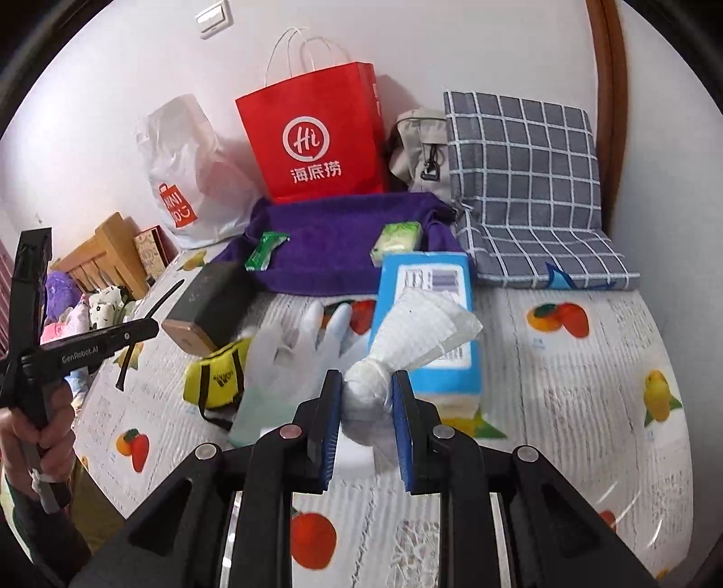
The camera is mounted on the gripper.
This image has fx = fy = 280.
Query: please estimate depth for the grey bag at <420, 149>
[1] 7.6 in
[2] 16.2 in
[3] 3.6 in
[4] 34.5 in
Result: [2] 16.2 in
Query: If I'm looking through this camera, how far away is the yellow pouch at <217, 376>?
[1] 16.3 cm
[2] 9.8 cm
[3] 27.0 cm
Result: [3] 27.0 cm
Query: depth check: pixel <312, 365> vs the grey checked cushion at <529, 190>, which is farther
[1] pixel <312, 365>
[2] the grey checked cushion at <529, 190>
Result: [2] the grey checked cushion at <529, 190>
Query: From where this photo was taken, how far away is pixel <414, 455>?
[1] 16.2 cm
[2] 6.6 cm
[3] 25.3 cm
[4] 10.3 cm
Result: [2] 6.6 cm
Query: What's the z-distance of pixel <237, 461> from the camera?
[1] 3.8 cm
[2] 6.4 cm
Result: [2] 6.4 cm
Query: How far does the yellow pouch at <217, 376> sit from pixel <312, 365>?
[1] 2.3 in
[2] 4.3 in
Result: [2] 4.3 in
